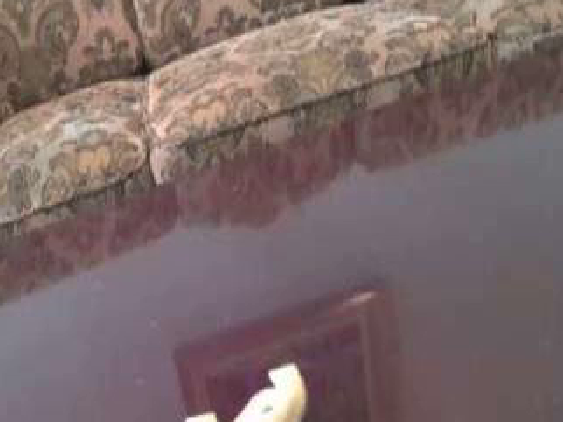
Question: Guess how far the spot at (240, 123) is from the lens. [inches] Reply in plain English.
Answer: About 35.3 in.

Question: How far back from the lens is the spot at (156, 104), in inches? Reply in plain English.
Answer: About 41.9 in.

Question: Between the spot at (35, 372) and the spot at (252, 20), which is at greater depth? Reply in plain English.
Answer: The spot at (252, 20), it's more distant.

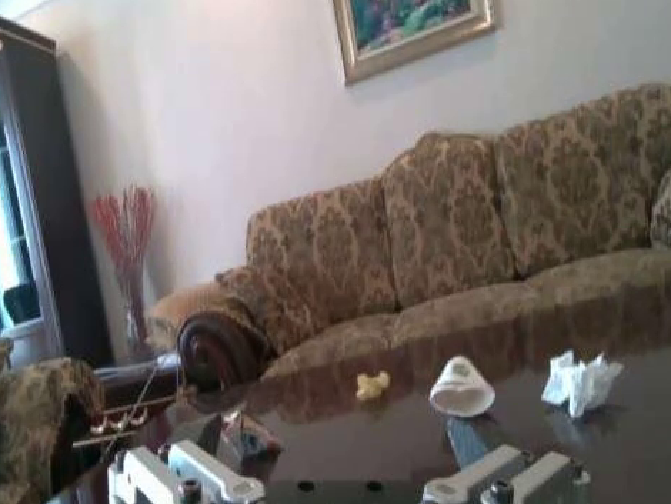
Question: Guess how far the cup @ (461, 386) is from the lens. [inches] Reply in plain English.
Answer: About 29.3 in.

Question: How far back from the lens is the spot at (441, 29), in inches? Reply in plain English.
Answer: About 98.5 in.

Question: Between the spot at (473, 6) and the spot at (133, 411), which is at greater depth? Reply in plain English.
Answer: The spot at (473, 6), it's more distant.

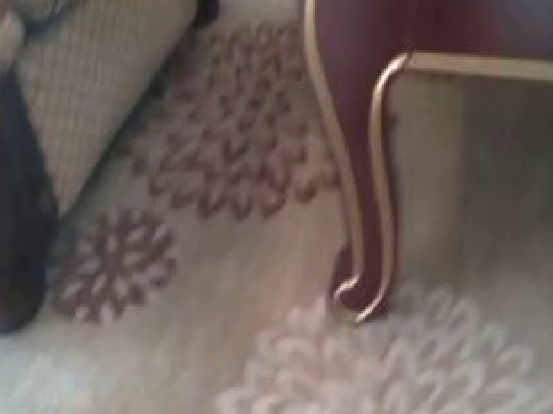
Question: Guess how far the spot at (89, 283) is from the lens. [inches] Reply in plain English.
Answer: About 37.5 in.

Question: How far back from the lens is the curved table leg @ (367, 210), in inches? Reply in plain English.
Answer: About 29.8 in.

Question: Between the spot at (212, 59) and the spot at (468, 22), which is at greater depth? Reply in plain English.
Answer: The spot at (212, 59), it's more distant.

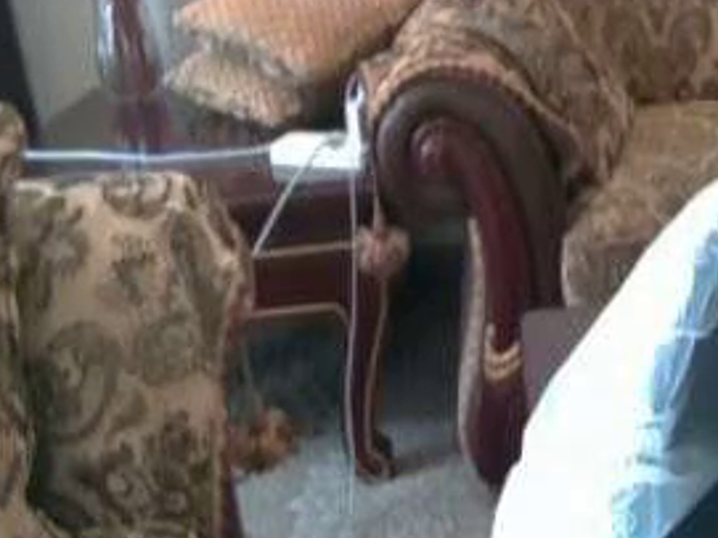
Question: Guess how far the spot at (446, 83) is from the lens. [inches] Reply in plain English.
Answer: About 57.8 in.

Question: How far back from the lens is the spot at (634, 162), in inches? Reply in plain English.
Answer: About 62.7 in.

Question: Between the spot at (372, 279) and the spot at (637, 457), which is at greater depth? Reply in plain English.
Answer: The spot at (372, 279), it's more distant.

